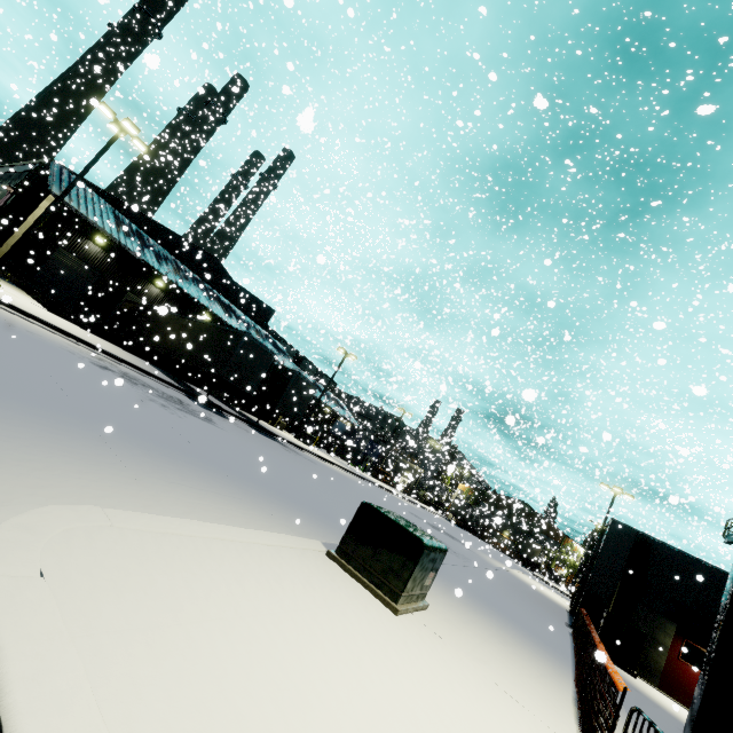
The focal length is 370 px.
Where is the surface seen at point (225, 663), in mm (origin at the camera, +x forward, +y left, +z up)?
(2545, 982, -2064)

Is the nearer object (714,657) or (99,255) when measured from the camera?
(714,657)

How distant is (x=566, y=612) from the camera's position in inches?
829

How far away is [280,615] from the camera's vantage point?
3.55 meters

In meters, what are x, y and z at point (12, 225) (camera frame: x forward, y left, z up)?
(22.98, 22.23, 8.87)

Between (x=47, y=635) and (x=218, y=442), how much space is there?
10.7 metres

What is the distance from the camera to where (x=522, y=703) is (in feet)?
15.9

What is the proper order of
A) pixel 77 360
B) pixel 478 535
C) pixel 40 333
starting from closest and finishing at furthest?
pixel 77 360 → pixel 40 333 → pixel 478 535

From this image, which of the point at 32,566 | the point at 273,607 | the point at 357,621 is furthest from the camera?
the point at 357,621

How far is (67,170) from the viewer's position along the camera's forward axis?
2412 cm

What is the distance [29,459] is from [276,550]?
3.18 m

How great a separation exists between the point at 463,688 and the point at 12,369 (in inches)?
370

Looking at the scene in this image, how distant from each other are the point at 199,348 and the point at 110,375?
847 centimetres

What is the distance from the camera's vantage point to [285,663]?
2.93 m

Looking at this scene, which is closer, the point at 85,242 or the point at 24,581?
the point at 24,581

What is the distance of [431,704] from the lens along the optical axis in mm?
3545

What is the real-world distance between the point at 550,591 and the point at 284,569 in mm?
35042

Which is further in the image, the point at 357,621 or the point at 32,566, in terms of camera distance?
the point at 357,621

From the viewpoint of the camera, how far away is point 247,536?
4906mm

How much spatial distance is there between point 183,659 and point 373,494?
2703cm

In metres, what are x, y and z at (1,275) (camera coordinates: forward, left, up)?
(23.30, 23.19, 5.79)

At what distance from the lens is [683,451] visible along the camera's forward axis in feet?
25.1

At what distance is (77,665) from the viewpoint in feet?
6.29
